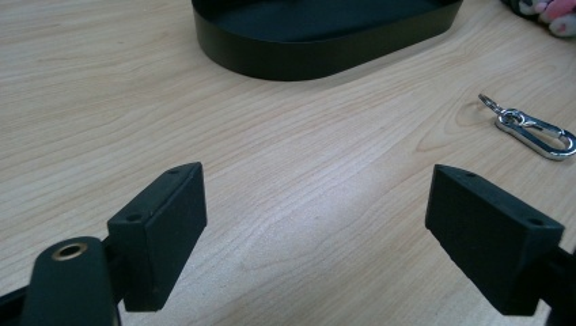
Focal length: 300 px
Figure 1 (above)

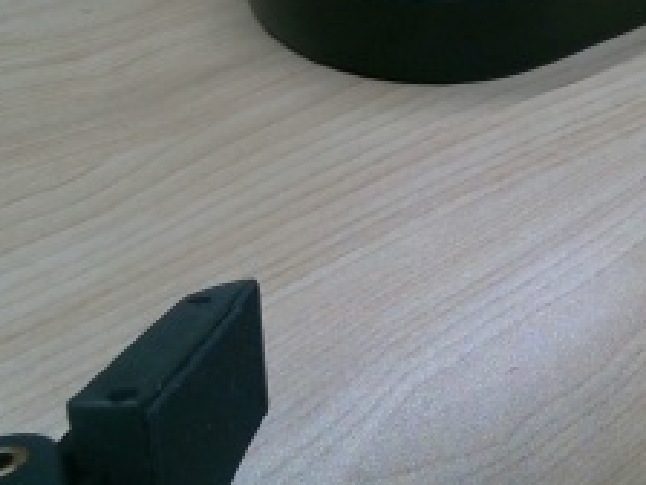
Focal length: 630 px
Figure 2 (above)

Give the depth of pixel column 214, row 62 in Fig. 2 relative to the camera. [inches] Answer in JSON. {"answer_in": 9.5}
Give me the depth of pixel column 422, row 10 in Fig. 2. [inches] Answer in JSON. {"answer_in": 8.1}
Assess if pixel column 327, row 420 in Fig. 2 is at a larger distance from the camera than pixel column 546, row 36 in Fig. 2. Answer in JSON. {"answer": false}
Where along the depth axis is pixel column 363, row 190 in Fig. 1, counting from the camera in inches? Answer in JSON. {"answer_in": 6.4}
